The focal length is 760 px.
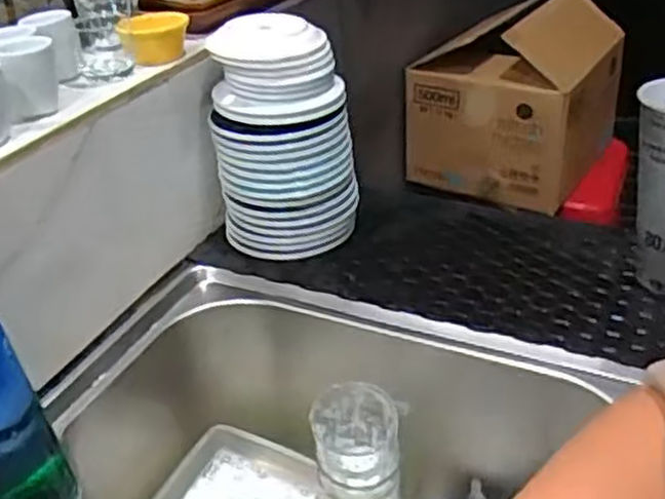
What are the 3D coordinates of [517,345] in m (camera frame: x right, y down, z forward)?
(0.152, 0.078, 0.664)

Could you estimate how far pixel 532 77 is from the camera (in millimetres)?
1207

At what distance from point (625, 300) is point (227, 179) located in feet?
1.252

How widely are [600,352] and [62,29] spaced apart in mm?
542

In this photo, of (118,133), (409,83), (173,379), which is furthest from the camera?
(409,83)

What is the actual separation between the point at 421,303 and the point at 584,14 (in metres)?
0.811

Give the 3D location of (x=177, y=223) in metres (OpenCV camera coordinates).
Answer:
(-0.163, -0.028, 0.791)

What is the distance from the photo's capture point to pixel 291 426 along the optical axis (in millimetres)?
800

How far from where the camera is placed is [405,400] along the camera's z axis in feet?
2.435

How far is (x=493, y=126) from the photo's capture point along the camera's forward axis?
123.5 cm

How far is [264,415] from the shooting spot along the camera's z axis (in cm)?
79.5

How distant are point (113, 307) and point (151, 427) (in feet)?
0.423

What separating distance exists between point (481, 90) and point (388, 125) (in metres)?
0.159

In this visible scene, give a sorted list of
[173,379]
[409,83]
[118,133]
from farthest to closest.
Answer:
[409,83] → [173,379] → [118,133]

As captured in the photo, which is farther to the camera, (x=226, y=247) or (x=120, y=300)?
(x=226, y=247)

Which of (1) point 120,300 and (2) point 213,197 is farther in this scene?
(2) point 213,197

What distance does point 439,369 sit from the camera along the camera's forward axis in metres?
0.708

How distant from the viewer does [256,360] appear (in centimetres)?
78.1

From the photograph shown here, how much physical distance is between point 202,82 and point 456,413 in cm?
39.7

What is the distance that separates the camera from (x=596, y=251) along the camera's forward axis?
765 mm

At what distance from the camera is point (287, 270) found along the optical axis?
2.533ft

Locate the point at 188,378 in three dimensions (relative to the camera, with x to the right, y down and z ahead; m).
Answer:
(-0.144, 0.126, 0.764)

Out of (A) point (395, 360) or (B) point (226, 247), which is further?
(B) point (226, 247)
